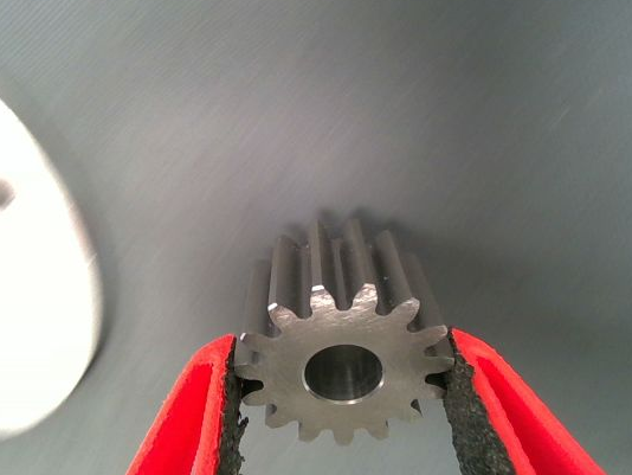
Range to the spot at (x=451, y=339)? Report lengths in mm.
Answer: 89 millimeters.
Give me the depth of the spot at (x=259, y=188). Report lengths in mm.
Answer: 105 millimeters.
Distance, the spot at (x=459, y=167) to the spot at (x=121, y=408)? Report lengths in mm.
Answer: 127 millimeters.
Say the depth of the spot at (x=548, y=147). Report lengths in mm.
Answer: 99 millimeters.
The spot at (x=121, y=408) vs the spot at (x=215, y=108): how much deeper into the scene is the first? Report lengths in mm.
Answer: 50 millimeters.
Which is the more faraway one, the spot at (x=607, y=392) or the spot at (x=459, y=167)?
Answer: The spot at (x=607, y=392).
Let me check the distance from the spot at (x=215, y=108) to the spot at (x=451, y=339). Report lengths in mm.
Answer: 67 millimeters.
